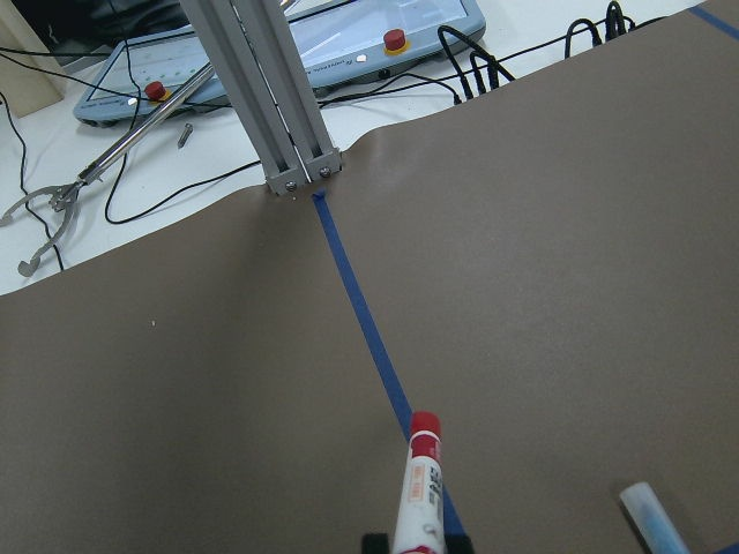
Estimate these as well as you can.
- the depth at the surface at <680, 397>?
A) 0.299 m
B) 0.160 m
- A)
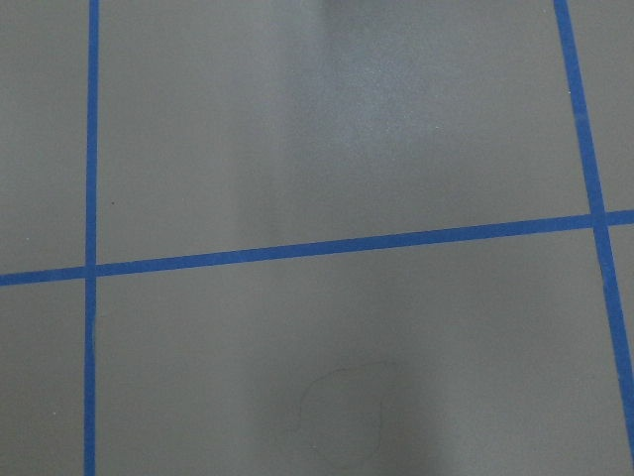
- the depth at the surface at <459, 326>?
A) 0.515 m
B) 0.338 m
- B)
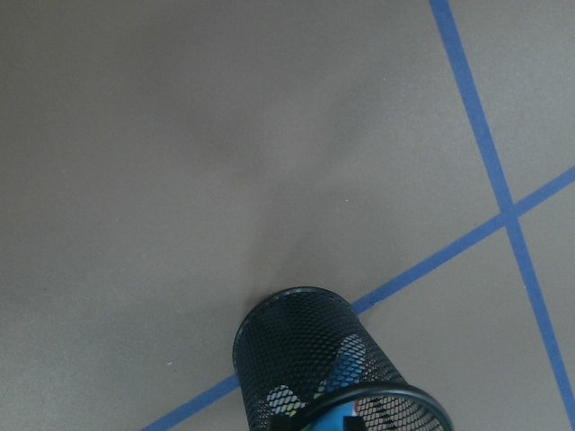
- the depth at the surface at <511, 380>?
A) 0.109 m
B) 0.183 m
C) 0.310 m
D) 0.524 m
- C)
